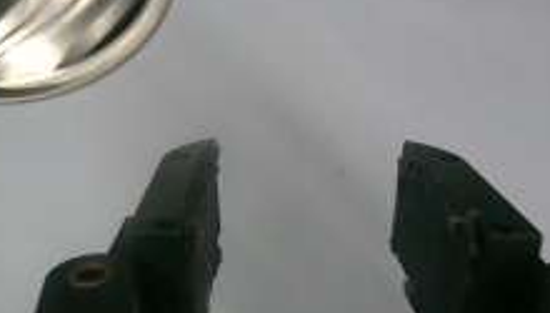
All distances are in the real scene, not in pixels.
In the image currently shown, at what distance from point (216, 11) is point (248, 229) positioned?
0.112 metres

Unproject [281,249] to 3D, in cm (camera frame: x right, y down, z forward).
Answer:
(0.2, 3.8, 22.3)

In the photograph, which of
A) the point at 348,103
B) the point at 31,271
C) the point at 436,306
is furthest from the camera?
the point at 348,103

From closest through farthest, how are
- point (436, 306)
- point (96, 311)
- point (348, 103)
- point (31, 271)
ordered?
point (96, 311) < point (436, 306) < point (31, 271) < point (348, 103)

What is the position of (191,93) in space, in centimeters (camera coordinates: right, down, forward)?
(-3.9, -2.9, 24.8)

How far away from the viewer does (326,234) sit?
0.746ft

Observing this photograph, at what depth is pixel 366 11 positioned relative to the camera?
278 mm

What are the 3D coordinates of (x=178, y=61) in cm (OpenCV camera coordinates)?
(-4.5, -4.5, 25.5)

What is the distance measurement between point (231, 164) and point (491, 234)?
17.0 cm

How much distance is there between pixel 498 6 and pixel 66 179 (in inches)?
9.08

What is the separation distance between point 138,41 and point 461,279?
0.692 feet

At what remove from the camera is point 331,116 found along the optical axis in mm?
250

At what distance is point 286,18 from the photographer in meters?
0.271

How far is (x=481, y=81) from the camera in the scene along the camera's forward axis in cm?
26.7

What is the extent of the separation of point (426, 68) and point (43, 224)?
18.8cm

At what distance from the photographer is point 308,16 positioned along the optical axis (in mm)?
273

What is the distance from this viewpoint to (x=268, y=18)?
27.0cm

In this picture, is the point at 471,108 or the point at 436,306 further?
the point at 471,108

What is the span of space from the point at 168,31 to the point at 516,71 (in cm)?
17.1

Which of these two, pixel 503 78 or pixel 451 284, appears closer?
pixel 451 284

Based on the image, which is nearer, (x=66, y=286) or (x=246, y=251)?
(x=66, y=286)

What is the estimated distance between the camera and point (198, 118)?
0.244 m

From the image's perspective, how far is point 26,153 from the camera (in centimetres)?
22.9
